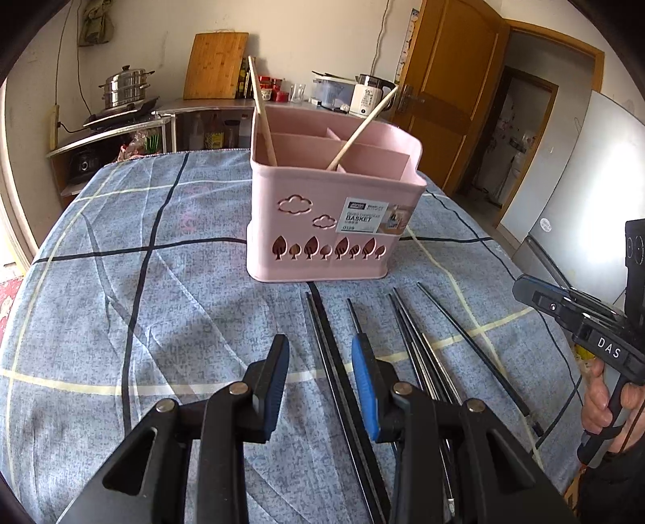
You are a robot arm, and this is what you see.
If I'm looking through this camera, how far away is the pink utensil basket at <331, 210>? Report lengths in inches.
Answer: 7.3
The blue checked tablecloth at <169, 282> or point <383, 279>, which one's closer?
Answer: blue checked tablecloth at <169, 282>
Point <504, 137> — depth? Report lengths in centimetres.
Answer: 234.9
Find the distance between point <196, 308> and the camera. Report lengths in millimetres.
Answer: 181
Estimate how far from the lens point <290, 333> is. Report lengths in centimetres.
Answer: 18.8
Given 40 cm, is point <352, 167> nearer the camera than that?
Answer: yes
